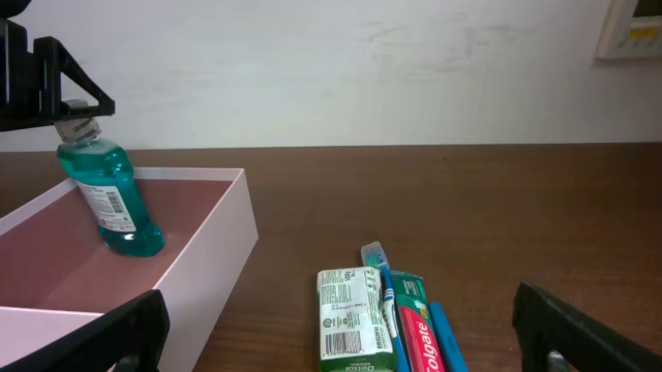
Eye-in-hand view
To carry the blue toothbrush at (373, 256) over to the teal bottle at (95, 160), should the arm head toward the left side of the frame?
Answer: Yes.
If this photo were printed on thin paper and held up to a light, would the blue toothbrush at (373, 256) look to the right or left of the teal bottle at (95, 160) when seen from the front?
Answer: Right.
